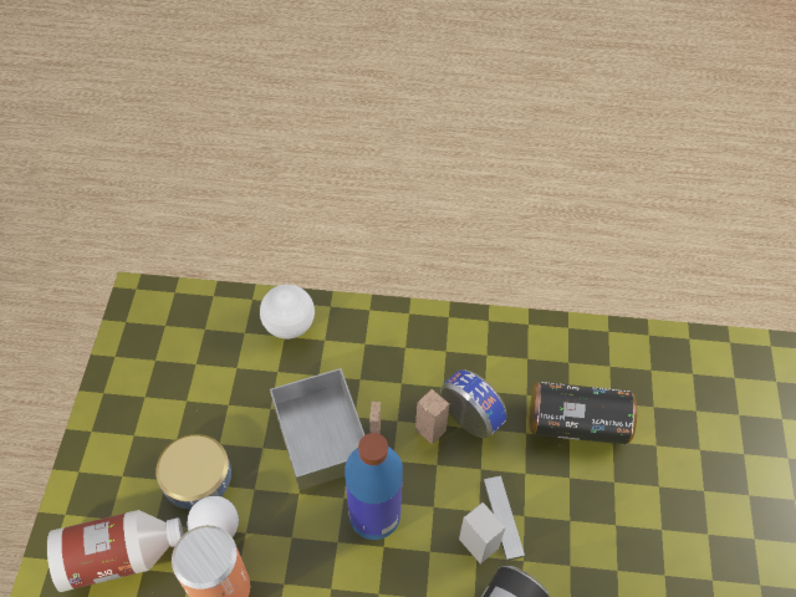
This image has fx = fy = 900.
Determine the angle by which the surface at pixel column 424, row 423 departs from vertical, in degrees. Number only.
0
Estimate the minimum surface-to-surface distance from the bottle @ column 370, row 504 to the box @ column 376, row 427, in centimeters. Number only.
5.9
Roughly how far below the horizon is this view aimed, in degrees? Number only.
56
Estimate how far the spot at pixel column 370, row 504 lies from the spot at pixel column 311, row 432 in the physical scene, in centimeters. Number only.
19.2
